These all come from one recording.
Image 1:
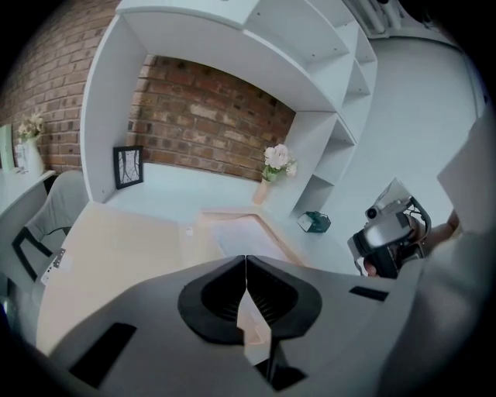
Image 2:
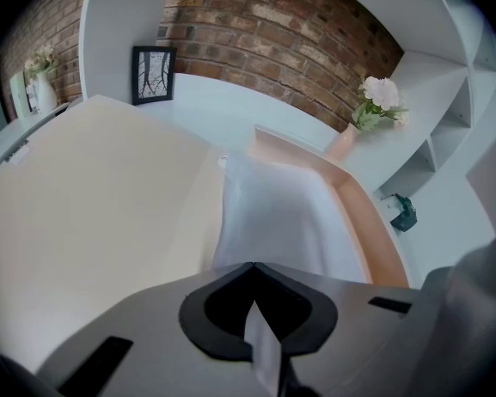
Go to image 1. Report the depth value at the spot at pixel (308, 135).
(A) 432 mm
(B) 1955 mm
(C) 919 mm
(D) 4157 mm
(A)
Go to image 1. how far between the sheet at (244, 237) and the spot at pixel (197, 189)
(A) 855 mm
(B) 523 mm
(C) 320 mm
(C)
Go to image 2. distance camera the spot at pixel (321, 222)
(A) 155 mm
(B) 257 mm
(A)
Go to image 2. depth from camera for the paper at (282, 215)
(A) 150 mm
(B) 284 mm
(A)
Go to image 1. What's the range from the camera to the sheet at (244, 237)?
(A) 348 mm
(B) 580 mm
(A)
